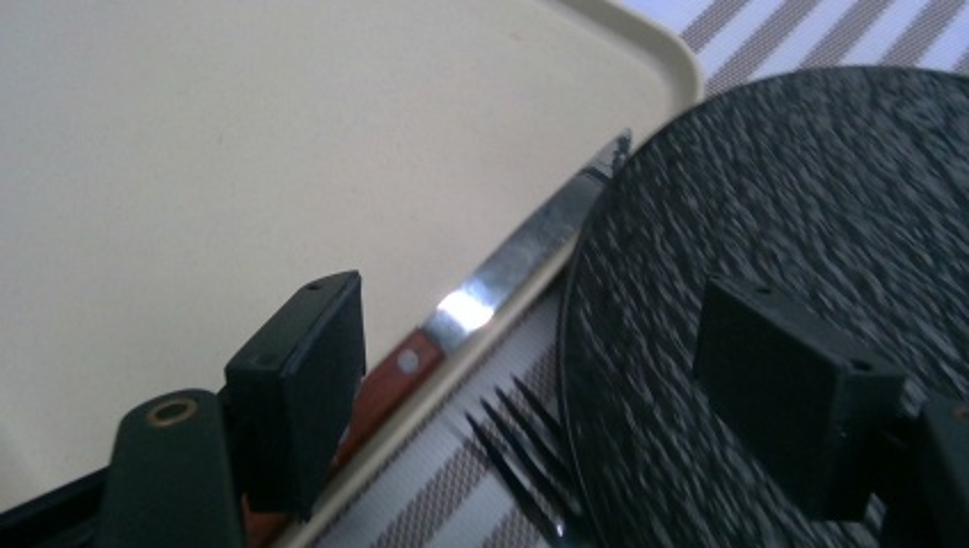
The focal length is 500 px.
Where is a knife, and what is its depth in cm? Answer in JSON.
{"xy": [462, 313], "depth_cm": 16.5}
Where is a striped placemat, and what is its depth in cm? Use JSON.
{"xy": [435, 501], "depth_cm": 14.5}
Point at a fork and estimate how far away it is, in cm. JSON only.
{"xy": [556, 473], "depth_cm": 14.5}
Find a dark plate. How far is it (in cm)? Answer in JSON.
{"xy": [796, 190], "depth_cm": 16.0}
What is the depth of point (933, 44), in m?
0.201
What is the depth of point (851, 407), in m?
0.065
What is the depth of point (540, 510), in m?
0.143
